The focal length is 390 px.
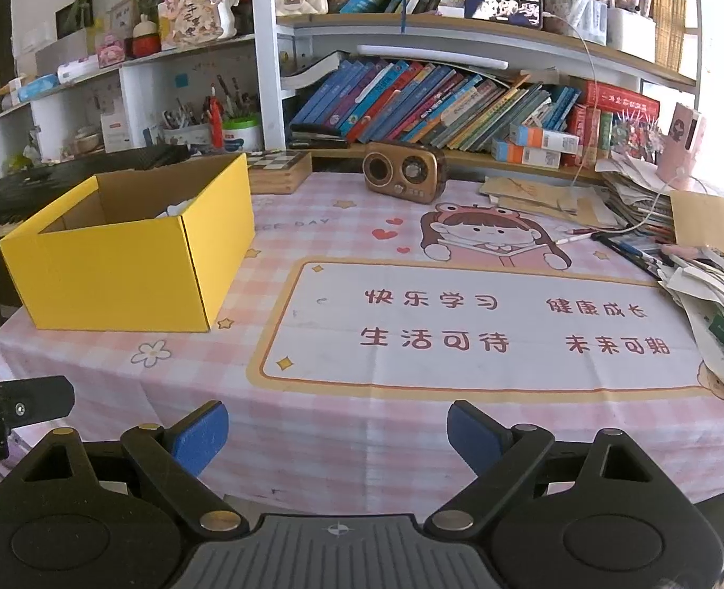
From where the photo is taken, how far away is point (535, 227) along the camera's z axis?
56.8 cm

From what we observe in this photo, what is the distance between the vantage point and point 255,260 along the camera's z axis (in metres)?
0.468

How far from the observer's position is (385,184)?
2.109 feet

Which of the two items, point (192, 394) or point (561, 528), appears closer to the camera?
point (561, 528)

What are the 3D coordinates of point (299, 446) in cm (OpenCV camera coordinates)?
(-5.0, 12.5, 30.7)

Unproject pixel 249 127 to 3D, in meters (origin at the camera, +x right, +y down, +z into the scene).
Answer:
(-0.251, -0.384, 0.826)

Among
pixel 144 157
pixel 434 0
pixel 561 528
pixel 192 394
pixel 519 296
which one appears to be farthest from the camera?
pixel 144 157

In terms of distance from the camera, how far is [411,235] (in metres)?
0.526

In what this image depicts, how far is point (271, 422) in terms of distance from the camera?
0.296 m

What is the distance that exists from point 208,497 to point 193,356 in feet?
0.960

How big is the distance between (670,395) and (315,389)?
32.9 centimetres

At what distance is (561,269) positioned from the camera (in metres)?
0.461

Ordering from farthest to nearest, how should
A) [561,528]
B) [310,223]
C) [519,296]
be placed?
[310,223] > [519,296] > [561,528]

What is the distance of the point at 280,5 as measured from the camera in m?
0.613

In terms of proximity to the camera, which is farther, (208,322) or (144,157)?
(144,157)

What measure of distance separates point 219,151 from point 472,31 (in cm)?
63.5

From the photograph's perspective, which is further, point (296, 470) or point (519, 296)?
point (519, 296)

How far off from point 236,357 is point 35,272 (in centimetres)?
23.9

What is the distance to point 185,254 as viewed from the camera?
304 millimetres

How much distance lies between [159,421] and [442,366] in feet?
0.868

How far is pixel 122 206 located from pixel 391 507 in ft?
1.704

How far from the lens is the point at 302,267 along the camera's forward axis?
455 mm

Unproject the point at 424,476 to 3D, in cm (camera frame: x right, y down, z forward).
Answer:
(5.5, 15.3, 30.8)
